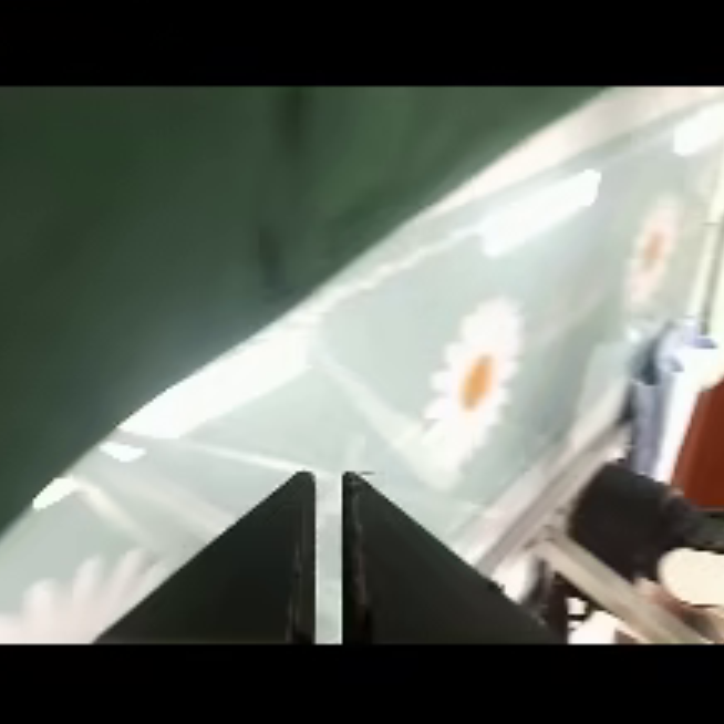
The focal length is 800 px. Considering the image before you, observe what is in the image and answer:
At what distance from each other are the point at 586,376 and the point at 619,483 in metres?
0.114

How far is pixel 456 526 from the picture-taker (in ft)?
1.865

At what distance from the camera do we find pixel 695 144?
0.733 m

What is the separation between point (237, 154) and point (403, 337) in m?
0.164

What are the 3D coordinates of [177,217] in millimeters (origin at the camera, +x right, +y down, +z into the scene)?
(-66, -52, 285)

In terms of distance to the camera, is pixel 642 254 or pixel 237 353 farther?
pixel 642 254

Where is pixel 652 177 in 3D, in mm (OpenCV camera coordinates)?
(240, -153, 670)

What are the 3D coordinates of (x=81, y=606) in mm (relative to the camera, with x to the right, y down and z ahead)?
(-108, 94, 303)

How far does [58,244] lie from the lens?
0.819 ft

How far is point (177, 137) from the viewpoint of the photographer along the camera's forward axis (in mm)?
274

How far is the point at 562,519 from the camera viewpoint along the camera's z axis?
28.48 inches

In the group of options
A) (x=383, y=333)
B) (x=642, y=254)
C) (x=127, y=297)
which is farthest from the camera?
(x=642, y=254)

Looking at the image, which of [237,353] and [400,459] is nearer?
[237,353]

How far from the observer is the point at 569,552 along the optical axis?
0.697 m

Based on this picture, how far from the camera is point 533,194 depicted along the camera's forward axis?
50.5cm

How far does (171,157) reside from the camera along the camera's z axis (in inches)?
10.80

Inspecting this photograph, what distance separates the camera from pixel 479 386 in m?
0.529

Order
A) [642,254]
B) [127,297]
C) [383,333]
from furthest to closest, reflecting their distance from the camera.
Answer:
[642,254] → [383,333] → [127,297]

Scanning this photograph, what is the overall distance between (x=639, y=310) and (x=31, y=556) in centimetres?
62.1

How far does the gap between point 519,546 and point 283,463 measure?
35.4 cm

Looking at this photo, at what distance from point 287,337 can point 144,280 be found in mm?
87

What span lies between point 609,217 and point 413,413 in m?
0.263
